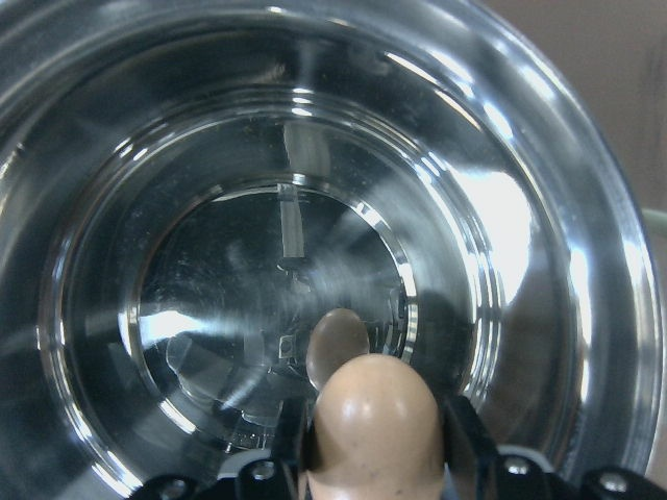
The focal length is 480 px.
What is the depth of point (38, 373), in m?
0.190
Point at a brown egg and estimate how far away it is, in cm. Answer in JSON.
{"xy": [378, 447], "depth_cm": 13.2}
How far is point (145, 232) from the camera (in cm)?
21.9
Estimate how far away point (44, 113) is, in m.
0.161
